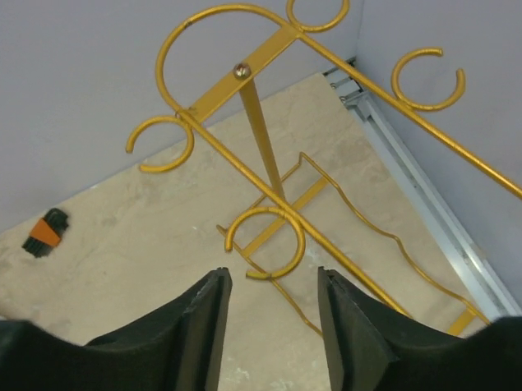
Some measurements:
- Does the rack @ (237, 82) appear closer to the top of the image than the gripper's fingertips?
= yes
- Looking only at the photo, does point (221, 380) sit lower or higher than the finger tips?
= lower
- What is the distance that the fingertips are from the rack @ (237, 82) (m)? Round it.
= 0.10
